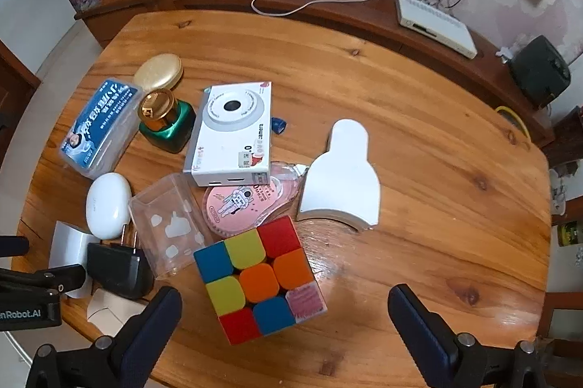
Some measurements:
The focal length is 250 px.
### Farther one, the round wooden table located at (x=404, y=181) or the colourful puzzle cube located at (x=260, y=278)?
The round wooden table.

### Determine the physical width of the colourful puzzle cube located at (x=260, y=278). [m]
Approximately 0.052 m.

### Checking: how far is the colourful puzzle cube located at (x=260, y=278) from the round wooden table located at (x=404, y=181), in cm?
Approximately 14.1 cm.

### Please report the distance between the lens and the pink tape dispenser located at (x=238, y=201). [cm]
Approximately 16.1 cm.

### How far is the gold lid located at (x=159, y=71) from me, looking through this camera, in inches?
Approximately 7.1 in.

